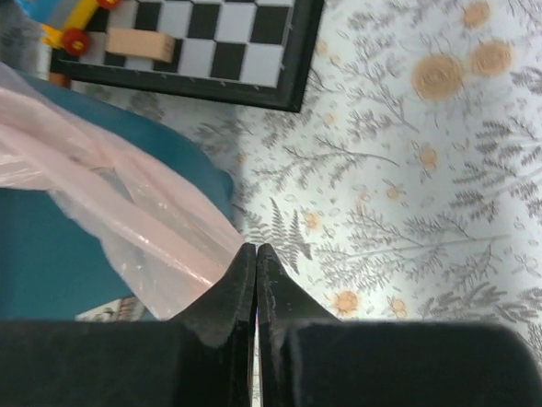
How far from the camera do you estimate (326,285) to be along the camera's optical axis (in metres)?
0.373

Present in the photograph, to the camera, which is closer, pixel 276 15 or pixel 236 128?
pixel 276 15

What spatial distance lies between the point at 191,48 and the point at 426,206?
263 millimetres

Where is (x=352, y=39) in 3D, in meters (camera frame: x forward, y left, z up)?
(0.362, -0.074, 0.149)

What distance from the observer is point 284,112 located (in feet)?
1.274

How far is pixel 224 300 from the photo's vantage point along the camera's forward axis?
0.089m

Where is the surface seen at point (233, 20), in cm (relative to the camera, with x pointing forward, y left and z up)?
(36.8, 3.5, 17.0)

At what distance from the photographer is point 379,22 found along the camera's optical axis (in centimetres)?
35.3

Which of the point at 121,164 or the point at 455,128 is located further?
the point at 455,128

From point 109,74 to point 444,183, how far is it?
14.06 inches

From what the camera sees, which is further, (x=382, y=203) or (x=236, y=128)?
(x=236, y=128)

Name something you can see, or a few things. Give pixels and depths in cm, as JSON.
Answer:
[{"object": "checkerboard", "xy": [234, 33], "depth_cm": 36.7}, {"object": "toy car", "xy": [63, 1], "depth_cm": 39.5}, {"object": "wooden block", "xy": [142, 44], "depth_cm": 39.2}]

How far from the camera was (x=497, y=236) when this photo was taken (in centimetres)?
31.8

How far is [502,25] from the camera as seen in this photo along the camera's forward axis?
0.315 m

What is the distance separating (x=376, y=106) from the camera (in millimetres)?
354

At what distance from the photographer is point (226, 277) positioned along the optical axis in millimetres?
106

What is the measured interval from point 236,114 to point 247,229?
4.66 inches

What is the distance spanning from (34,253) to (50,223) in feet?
0.050
